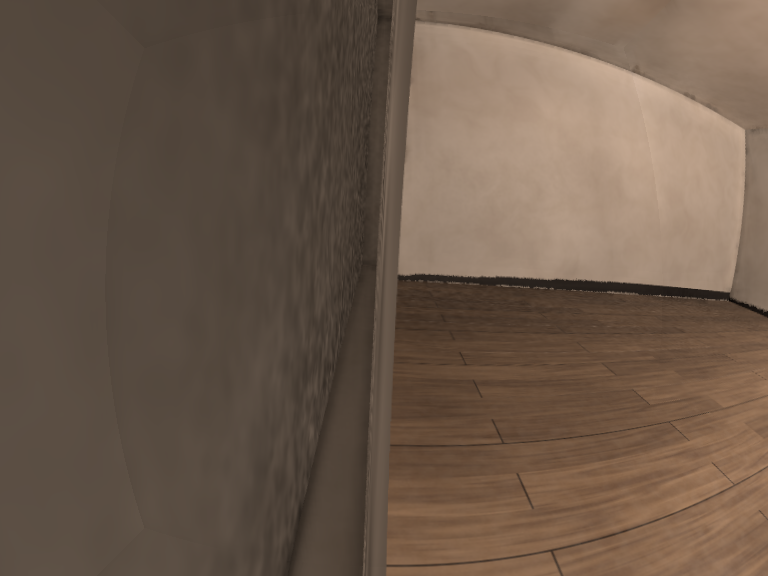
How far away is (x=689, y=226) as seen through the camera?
3346mm

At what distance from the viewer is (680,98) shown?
292.5 cm

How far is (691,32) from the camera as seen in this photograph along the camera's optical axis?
1.652 meters

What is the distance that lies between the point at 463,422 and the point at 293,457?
83.2 cm

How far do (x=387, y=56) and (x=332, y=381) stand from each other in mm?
3088

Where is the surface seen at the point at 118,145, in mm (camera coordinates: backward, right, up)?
(-138, -138, 74)

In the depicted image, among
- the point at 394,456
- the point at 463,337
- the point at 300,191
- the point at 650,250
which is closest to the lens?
the point at 300,191

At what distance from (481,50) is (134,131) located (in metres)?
3.753

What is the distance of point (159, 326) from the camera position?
19.7 cm

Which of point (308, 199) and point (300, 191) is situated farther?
point (308, 199)

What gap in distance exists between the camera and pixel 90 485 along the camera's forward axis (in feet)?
0.376

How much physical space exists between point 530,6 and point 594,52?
1.119 m

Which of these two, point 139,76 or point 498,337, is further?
point 498,337

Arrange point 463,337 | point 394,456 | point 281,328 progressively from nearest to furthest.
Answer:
point 281,328 → point 394,456 → point 463,337

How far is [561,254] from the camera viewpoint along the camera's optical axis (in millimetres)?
3439

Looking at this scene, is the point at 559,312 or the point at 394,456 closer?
the point at 394,456

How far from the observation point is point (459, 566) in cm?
64.8

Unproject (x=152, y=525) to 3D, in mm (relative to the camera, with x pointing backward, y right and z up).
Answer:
(-160, -151, -155)

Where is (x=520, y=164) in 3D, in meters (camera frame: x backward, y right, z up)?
(-3.207, 1.358, 1.229)

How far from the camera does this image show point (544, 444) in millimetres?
1109

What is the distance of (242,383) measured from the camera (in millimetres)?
354

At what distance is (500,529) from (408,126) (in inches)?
126.35

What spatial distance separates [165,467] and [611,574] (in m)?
0.992
